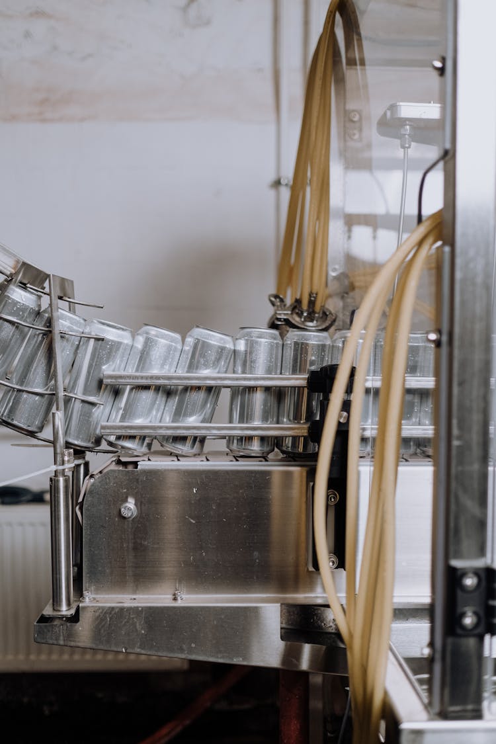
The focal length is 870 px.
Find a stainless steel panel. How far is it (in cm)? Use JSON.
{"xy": [198, 632], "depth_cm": 110.4}
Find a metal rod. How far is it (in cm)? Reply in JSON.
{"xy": [239, 381], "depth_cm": 114.6}
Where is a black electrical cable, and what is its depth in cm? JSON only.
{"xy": [423, 183], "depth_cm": 90.1}
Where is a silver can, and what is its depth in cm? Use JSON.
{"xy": [93, 381], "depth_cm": 117.6}
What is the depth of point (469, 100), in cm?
80.1
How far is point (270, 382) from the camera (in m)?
1.14
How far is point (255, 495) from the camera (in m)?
1.13
